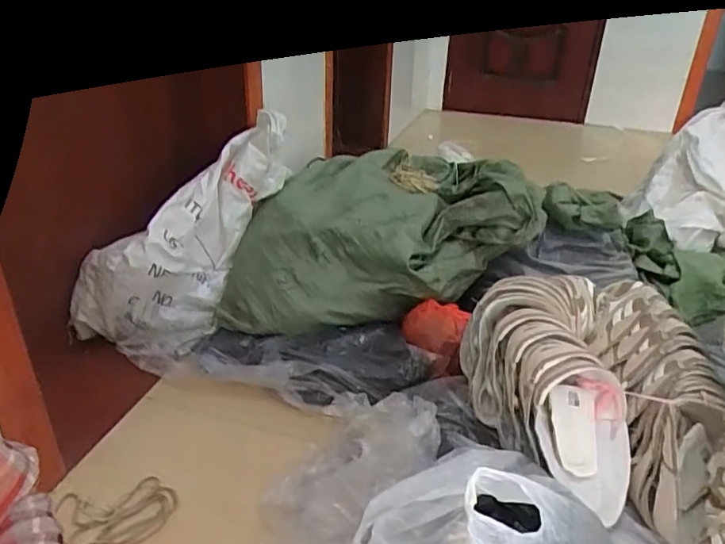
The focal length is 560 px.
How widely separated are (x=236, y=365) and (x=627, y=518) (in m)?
0.807

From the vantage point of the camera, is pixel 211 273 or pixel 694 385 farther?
pixel 211 273

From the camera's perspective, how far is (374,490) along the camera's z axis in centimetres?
76.8

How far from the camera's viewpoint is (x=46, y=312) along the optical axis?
4.347 feet

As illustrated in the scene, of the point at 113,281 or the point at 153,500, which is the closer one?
the point at 153,500

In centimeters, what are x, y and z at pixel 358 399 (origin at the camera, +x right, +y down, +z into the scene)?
(-0.7, 25.7, 113.7)

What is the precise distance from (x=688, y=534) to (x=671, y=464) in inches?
3.80

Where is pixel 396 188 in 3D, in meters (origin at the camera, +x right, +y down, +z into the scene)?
(0.090, -0.224, 1.512)

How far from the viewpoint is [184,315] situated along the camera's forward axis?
4.352 feet

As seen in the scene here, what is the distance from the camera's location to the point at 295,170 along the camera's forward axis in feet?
4.938

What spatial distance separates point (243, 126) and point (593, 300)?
0.928 metres

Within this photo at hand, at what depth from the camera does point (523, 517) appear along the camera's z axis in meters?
0.535

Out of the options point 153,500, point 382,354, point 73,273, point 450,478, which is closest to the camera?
point 450,478

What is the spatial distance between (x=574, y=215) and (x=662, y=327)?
1.654ft

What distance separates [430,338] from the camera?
3.918 feet

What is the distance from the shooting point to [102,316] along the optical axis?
1.279 m

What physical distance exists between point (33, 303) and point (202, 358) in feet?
1.417

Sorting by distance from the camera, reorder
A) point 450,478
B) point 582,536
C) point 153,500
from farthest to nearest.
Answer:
point 153,500 → point 450,478 → point 582,536

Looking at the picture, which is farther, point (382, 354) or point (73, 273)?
point (73, 273)

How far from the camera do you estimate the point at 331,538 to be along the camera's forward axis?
810 millimetres

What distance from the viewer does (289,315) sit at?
1317 millimetres

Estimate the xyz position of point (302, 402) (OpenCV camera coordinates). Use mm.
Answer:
(-126, 275, 1191)

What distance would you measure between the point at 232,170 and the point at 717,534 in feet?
3.860
